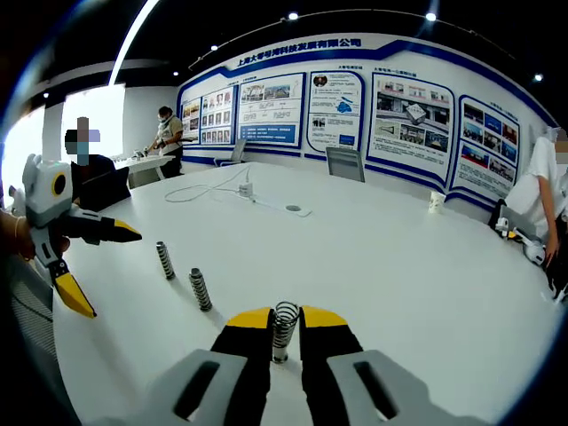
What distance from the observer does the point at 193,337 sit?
5.87 inches

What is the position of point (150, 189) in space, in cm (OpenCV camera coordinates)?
(-56.6, -12.5, 61.3)

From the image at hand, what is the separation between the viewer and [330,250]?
0.33 meters

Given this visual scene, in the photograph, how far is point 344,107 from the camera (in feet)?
5.83

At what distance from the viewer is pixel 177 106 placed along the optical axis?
139.65 inches

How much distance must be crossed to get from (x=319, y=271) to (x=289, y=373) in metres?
0.16

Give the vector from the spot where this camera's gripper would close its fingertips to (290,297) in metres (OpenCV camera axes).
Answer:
(0.000, 0.037, 0.096)

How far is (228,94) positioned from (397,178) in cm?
292.3

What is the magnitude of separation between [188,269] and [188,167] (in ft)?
15.05

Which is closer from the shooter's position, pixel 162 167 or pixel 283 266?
pixel 283 266

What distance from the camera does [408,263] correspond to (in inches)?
11.54

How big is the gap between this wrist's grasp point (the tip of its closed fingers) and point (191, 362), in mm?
87

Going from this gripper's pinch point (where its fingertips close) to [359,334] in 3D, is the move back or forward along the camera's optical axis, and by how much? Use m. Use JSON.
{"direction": "forward", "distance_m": 0.044}

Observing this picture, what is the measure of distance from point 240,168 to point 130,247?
85.2cm

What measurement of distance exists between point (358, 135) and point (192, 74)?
3.98m

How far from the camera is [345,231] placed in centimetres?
39.9

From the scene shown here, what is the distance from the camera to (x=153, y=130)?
10.735ft

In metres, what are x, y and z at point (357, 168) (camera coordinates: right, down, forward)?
(0.613, -0.452, 1.516)

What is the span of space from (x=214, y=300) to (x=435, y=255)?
0.44 metres

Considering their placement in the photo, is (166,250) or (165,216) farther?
(165,216)

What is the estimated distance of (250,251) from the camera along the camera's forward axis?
0.31m

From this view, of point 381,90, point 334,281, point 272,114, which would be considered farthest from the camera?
point 272,114

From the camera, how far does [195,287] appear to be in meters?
0.17

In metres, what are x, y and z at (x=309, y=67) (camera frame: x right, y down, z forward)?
(0.277, -1.931, 1.765)

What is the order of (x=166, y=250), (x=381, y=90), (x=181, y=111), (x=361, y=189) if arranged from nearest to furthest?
(x=166, y=250), (x=361, y=189), (x=381, y=90), (x=181, y=111)

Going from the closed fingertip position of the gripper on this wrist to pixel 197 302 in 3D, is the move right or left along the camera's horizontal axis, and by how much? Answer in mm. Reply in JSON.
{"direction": "left", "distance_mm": 115}
